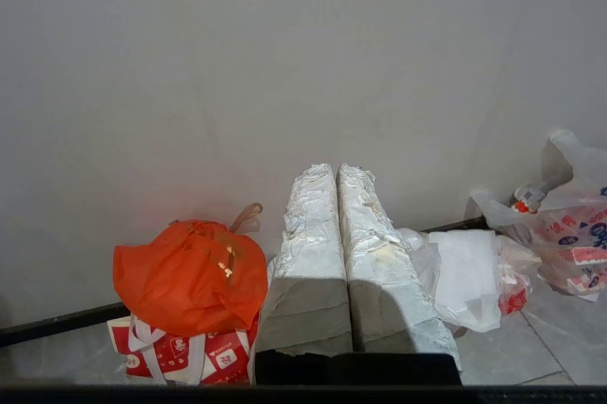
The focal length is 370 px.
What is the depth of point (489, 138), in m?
0.777
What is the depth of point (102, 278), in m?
0.770
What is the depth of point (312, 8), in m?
0.517
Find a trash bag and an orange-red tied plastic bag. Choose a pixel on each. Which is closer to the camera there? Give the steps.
Trash bag: at (594, 230), depth ≈ 76.2 cm
Orange-red tied plastic bag: at (188, 278), depth ≈ 57.3 cm
Compare the depths: 57.3 < 76.2
Closer to the camera: orange-red tied plastic bag
